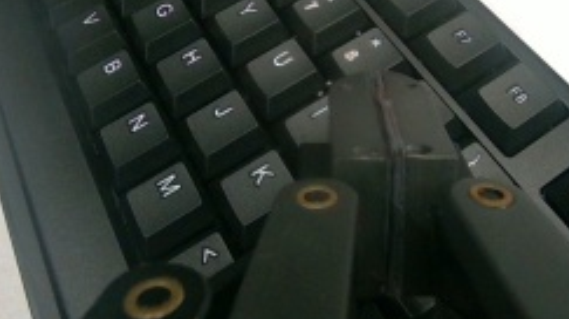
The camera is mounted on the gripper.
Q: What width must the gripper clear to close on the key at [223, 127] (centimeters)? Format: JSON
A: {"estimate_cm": 1.7}
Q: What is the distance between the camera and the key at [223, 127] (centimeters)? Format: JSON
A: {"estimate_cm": 11.8}
